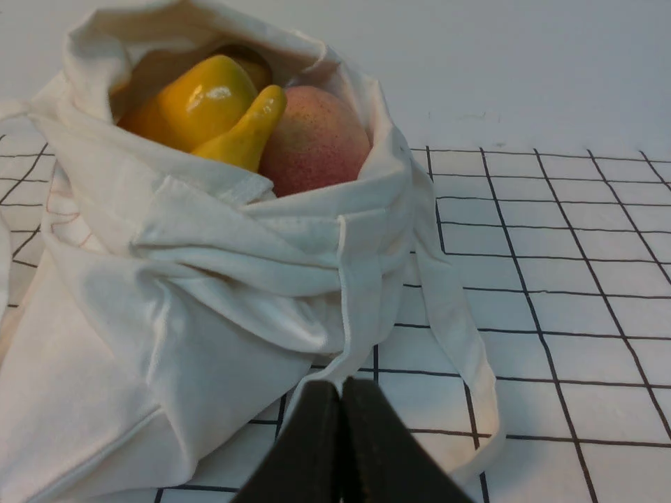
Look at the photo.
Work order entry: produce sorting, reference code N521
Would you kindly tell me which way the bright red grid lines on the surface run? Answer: The grid lines are actually dark rather than bright red, and they run both across the surface and away from the camera.
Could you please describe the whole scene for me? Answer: A white cloth bag with long straps sits open on a pale surface marked with a grid, holding yellow and reddish fruit-like items and something darker behind them. The dark tips of a gripper reach in from the bottom edge. The background behind the surface is plain and pale.
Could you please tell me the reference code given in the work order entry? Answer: The reference code in the work order entry is N521.
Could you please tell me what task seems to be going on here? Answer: It looks like fruit-like items are being packed into or taken out of a white cloth bag.
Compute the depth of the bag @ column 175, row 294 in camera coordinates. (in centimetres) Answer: 25.3cm.
